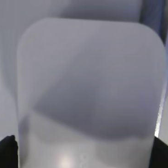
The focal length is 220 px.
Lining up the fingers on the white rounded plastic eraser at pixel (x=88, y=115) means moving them 0.2 in to the right and 1.1 in up.
